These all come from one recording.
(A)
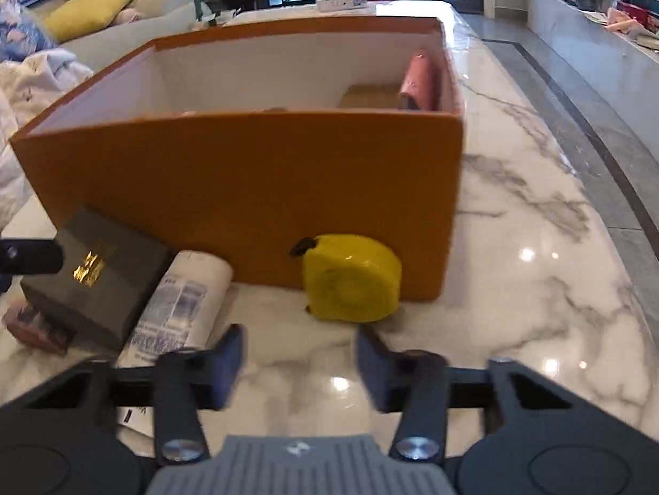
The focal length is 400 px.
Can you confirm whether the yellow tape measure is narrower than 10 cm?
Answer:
Yes.
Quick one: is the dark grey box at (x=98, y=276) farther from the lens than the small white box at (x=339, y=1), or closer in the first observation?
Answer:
Closer.
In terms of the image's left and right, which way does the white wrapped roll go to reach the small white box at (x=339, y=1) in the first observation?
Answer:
Right.
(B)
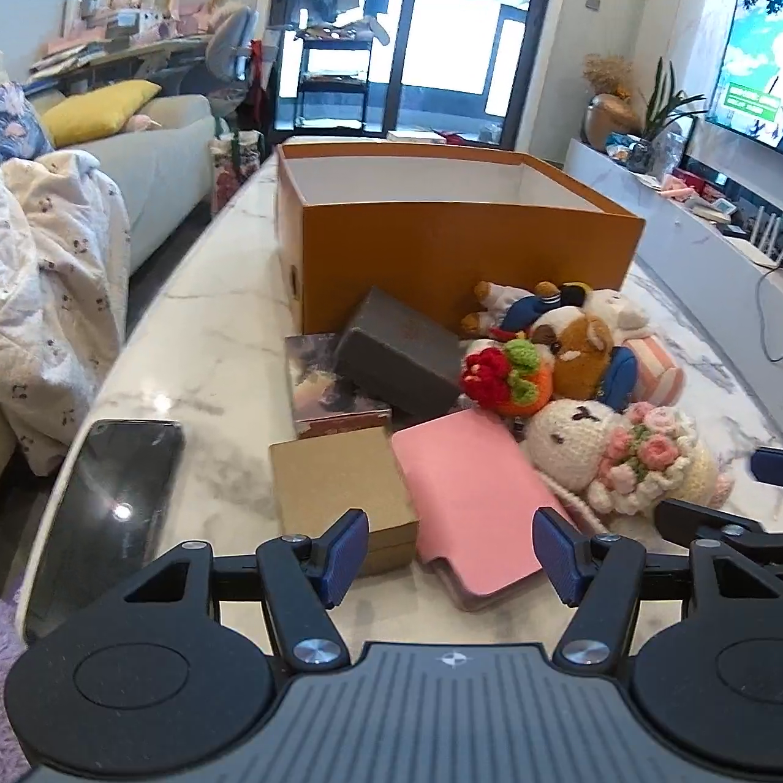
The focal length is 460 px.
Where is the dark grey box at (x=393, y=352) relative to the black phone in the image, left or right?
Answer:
Right.
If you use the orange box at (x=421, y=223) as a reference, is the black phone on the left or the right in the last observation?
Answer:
Left.
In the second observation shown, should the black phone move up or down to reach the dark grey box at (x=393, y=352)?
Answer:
Up.
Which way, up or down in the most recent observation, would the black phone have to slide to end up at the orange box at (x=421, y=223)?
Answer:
Up.
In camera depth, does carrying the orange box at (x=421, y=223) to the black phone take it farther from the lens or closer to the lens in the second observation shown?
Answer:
Closer.
